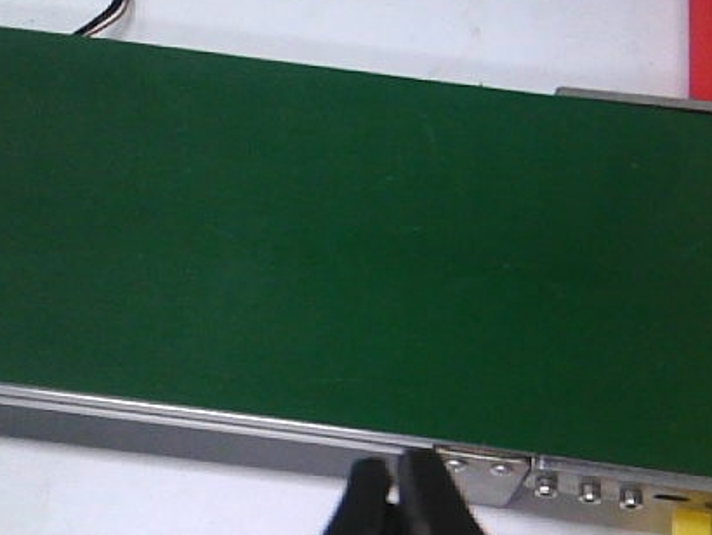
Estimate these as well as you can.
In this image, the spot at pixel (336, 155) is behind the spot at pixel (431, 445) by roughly 50 millimeters.
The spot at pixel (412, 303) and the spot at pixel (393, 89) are 94 millimeters apart.
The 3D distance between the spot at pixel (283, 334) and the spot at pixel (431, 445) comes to 64 millimeters.
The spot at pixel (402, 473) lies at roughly 106 millimeters from the camera.
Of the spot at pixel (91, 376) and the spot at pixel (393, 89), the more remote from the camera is the spot at pixel (393, 89).
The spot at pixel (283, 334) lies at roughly 299 millimeters from the camera.
